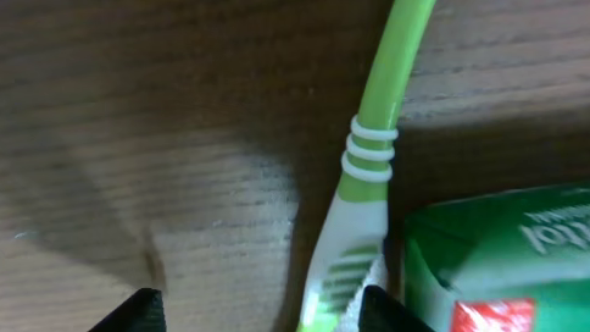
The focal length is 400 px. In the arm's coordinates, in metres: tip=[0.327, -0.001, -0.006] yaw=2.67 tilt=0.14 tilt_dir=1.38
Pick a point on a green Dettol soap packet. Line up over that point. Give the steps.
Green Dettol soap packet: pixel (523, 255)
Going straight down, the gripper lands at: (246, 287)
Error right in the image ≈ 0.047 m
Error up in the image ≈ 0.031 m
Image right, in the arm's axes = (cos(yaw), sin(yaw)) = (cos(2.67), sin(2.67)) = (-0.891, 0.454)
Image up, in the arm's axes = (-sin(yaw), cos(yaw)) = (-0.454, -0.891)
Move = error right · image right + error up · image up = 0.047 · (-0.891, 0.454) + 0.031 · (-0.454, -0.891) = (-0.056, -0.006) m
Goal = tip + move = (0.327, -0.001) + (-0.056, -0.006) = (0.271, -0.007) m
Distance to move = √((-0.056)² + (-0.006)²) = 0.056 m
Already lined up (within 0.02 m)? 0.056 ≥ 0.02, so no
